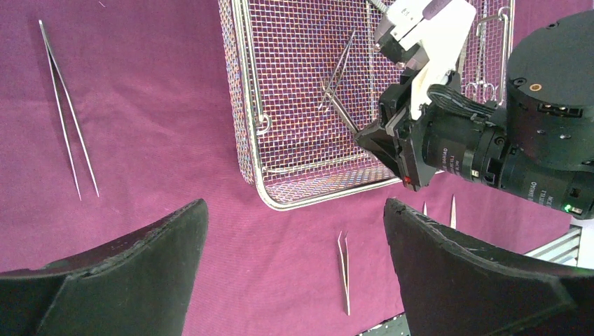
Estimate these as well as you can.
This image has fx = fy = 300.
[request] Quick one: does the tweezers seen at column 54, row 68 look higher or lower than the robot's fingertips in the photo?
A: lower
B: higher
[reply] B
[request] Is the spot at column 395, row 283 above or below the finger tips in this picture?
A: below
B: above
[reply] A
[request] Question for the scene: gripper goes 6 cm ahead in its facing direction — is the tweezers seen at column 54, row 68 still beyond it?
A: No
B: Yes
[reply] B
